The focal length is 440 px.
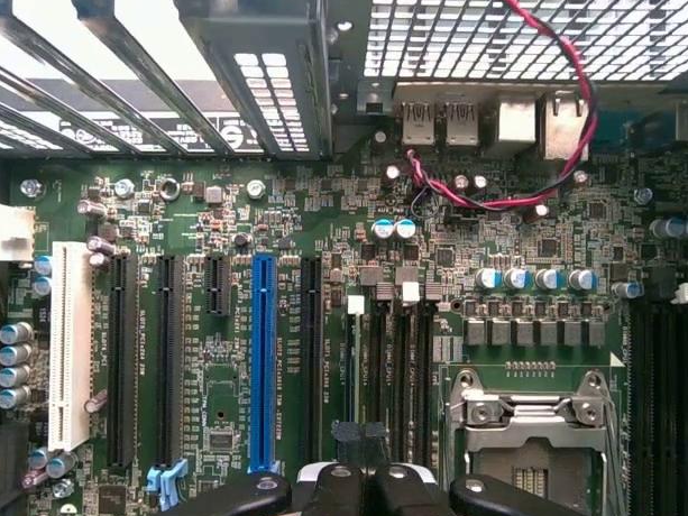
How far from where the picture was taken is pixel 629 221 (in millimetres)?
197

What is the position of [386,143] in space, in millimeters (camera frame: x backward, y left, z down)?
(-194, -19, -50)

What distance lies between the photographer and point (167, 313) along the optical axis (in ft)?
0.613

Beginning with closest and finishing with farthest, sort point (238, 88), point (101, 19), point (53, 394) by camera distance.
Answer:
1. point (101, 19)
2. point (238, 88)
3. point (53, 394)

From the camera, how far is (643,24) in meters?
0.125

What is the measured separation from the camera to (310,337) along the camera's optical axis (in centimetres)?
18.8

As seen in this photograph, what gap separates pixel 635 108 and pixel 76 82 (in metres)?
0.201

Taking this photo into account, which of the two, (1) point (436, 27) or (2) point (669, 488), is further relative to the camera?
(2) point (669, 488)

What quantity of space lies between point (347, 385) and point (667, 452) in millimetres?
143

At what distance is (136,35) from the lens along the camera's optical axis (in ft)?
0.318

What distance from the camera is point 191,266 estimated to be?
0.639 feet

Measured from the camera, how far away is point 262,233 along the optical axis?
0.641 feet

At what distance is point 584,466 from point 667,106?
0.506 feet

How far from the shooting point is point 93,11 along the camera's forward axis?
0.088 metres

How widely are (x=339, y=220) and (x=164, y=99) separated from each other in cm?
8.8

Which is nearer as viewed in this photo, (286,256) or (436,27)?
(436,27)

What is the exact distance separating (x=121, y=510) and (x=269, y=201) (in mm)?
151

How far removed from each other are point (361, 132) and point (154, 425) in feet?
0.518

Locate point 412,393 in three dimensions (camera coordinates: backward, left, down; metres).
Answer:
(-0.192, -0.030, 0.059)

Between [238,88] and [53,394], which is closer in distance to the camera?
[238,88]

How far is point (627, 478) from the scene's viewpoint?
7.58 inches

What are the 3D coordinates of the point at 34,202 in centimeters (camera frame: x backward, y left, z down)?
(-19.5, 13.9, -2.5)

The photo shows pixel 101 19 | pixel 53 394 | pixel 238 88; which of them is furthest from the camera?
pixel 53 394
